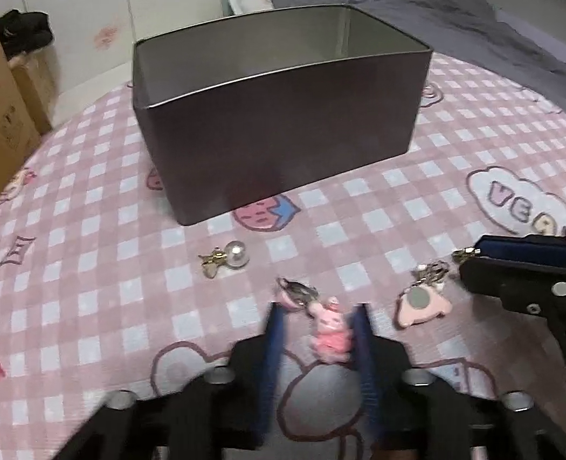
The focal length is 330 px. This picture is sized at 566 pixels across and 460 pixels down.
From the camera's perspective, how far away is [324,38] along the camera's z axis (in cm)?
20.3

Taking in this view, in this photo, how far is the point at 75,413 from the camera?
0.334 ft

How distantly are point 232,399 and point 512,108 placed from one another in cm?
29.8

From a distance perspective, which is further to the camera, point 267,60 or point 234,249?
point 267,60

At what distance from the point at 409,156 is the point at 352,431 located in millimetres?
152

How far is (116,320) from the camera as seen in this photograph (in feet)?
0.42

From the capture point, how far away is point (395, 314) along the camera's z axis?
0.12 m

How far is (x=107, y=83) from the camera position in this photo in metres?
0.98

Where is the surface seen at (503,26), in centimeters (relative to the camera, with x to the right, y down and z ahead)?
(91.9, -89.3, 100.0)

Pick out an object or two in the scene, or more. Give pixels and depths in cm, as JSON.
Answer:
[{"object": "blurred pink charm", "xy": [331, 337], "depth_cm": 11.8}, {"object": "bed", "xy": [506, 53], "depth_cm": 77.7}]

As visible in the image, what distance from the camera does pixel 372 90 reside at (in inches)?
5.56

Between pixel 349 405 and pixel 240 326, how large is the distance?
0.167 ft

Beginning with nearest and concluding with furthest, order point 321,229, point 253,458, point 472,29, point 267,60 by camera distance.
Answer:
point 253,458 < point 321,229 < point 267,60 < point 472,29

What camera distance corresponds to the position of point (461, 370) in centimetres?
10.7

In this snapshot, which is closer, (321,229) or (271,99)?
(271,99)

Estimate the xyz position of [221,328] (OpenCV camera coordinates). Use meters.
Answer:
(-0.025, 0.038, 0.126)

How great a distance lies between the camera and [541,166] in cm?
17.8

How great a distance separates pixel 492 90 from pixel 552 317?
0.25 meters
